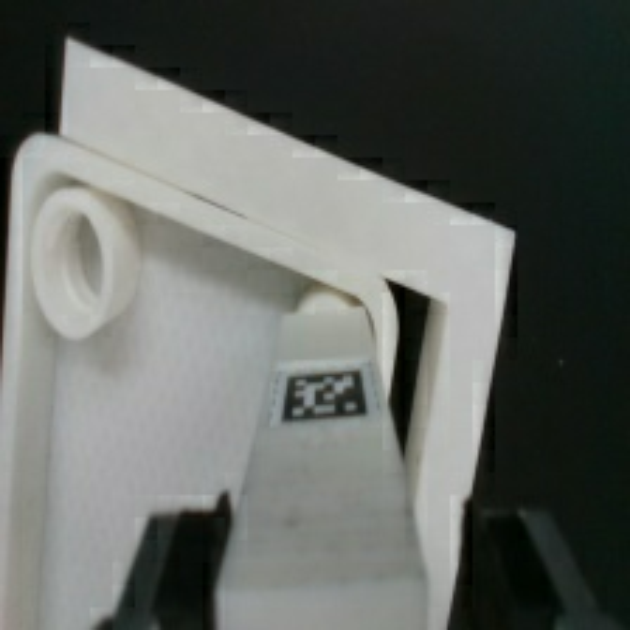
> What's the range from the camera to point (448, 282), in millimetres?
Depth: 168 mm.
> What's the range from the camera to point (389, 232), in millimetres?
Depth: 166 mm.
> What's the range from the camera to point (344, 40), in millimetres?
Depth: 185 mm.
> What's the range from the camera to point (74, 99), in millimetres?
Depth: 165 mm.
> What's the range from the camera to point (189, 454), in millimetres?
Depth: 203 mm.
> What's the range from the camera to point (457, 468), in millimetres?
Depth: 176 mm.
